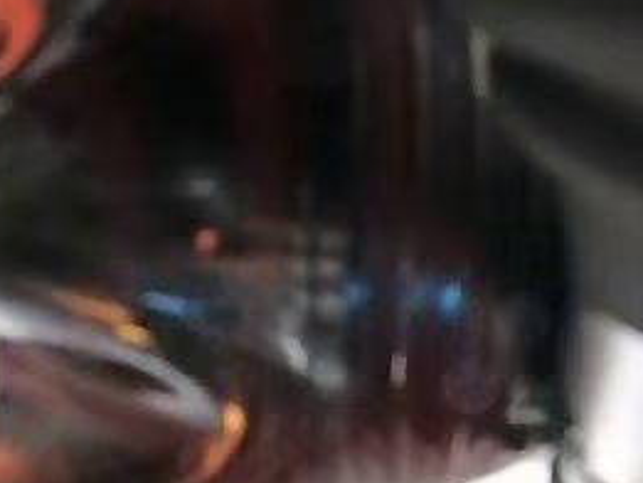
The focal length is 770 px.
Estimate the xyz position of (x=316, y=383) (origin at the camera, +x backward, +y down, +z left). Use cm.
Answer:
(-7.6, 1.4, 0.1)

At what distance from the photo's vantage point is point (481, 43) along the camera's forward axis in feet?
0.25

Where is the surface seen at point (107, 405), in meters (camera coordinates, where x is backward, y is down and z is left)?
(-0.077, 0.017, 0.022)

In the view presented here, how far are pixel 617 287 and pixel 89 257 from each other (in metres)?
0.05

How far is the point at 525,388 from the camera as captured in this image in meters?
0.08

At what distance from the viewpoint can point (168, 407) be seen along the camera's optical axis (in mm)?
76

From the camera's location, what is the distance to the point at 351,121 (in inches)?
3.01

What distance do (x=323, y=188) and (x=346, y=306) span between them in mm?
12

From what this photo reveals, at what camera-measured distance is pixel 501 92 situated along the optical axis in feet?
0.23

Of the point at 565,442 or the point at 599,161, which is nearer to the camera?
the point at 599,161

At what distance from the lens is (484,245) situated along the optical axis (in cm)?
7.8

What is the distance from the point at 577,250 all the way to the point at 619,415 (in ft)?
0.07

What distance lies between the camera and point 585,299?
0.248 ft

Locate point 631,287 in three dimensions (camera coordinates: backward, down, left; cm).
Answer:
(-6.9, 0.4, -2.7)

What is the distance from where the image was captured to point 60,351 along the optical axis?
0.07m

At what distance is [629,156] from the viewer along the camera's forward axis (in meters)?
0.06

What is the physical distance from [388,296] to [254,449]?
2.0cm

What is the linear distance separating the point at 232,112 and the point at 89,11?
1.8 cm

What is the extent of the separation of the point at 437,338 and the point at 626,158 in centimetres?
2.5
